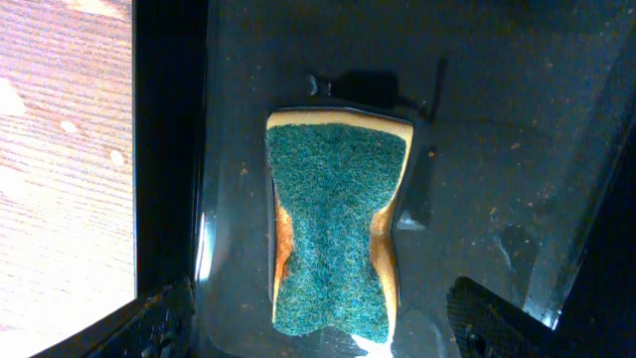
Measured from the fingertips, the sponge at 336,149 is 47 millimeters away.
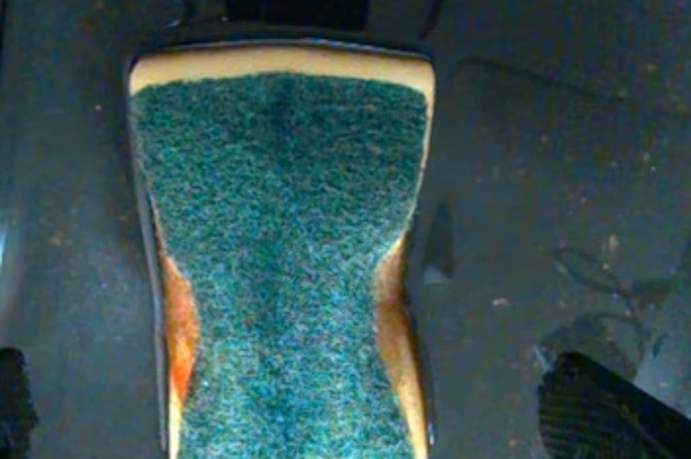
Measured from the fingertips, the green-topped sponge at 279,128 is 40 millimeters away.
